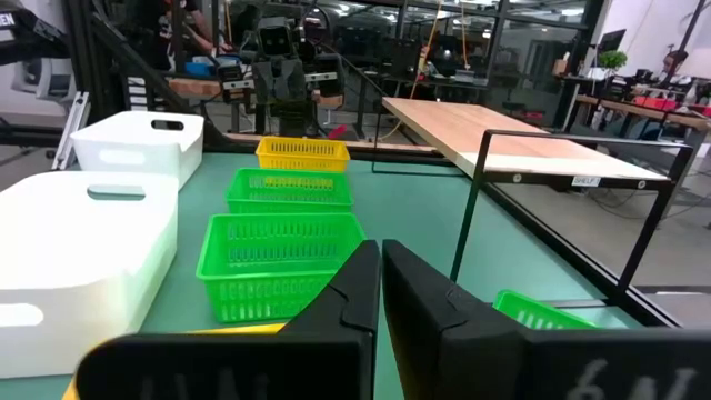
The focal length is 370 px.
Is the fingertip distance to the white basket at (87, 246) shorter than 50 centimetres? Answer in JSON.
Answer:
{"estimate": true}
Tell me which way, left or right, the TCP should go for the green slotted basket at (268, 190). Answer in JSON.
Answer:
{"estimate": "left"}
